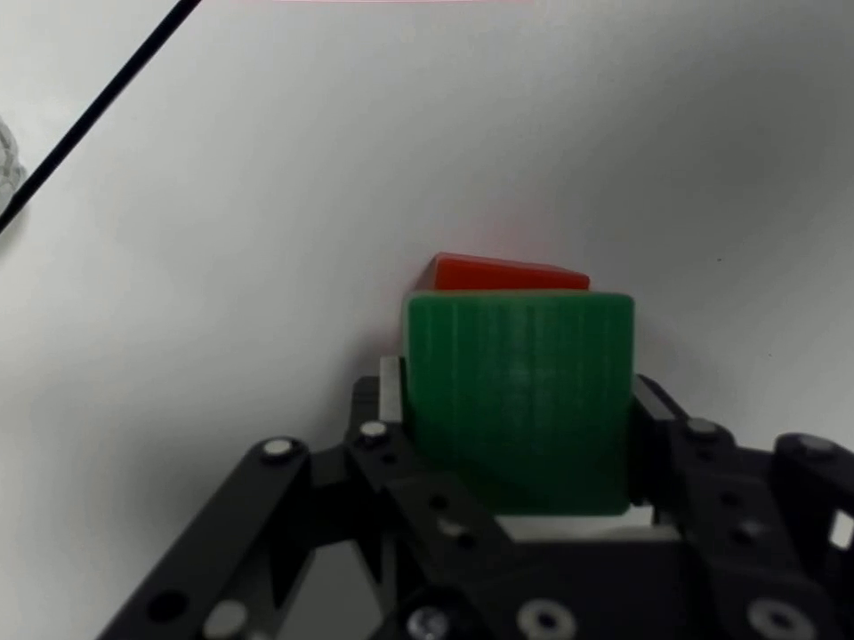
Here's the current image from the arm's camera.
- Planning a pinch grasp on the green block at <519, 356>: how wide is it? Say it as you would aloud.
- five centimetres
